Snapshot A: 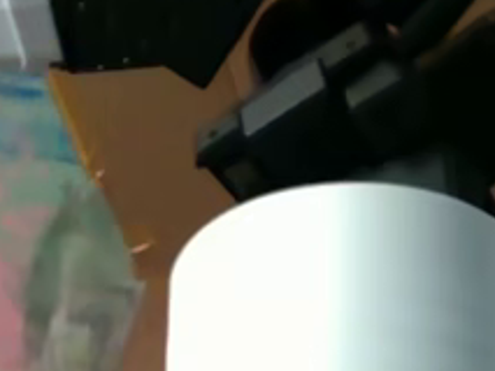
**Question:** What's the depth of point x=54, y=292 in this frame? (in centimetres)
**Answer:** 109.9

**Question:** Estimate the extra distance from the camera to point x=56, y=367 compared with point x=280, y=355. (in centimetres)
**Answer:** 102.5

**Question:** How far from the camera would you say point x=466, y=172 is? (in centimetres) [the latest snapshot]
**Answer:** 20.7

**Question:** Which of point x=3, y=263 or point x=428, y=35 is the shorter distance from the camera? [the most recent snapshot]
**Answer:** point x=428, y=35

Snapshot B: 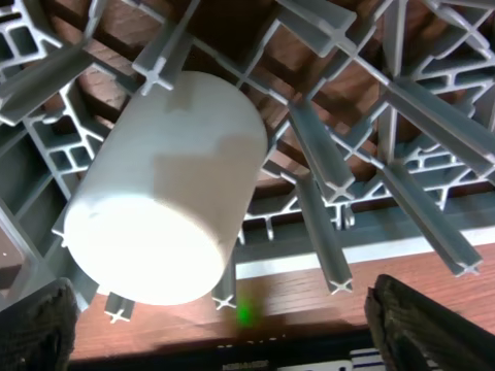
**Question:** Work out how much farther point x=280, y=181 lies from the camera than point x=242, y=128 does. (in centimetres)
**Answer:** 10.5

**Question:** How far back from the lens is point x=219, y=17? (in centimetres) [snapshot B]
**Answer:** 16.8

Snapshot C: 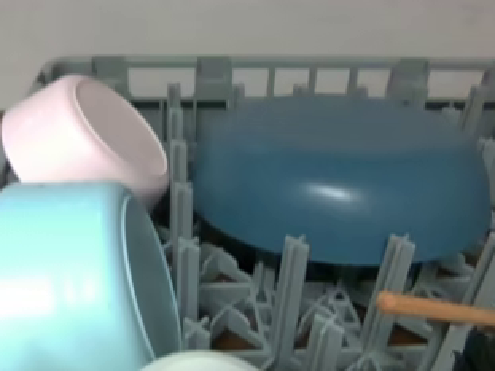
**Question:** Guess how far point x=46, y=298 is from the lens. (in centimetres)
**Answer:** 17.2

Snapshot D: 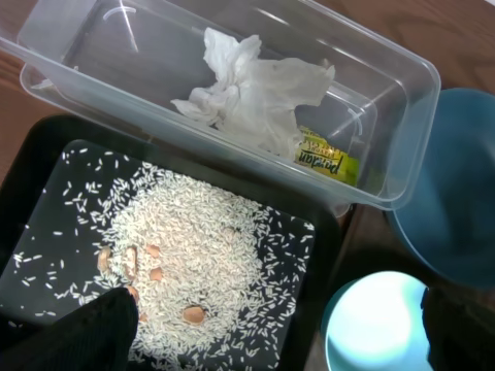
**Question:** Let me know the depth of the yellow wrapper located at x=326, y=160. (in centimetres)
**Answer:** 32.8

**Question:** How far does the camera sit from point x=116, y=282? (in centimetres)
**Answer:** 30.1

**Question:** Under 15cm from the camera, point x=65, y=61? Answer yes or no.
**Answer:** no

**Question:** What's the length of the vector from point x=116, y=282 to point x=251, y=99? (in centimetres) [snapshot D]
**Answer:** 20.1

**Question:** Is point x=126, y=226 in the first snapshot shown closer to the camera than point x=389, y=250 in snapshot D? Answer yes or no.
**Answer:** no

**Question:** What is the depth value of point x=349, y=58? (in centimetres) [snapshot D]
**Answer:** 29.2

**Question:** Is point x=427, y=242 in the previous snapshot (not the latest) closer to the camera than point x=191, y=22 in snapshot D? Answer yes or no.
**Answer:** yes

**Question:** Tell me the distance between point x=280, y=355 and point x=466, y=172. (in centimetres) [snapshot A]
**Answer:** 11.0

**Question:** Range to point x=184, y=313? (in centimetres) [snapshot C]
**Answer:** 27.2

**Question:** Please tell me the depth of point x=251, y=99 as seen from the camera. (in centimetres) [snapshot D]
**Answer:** 30.3

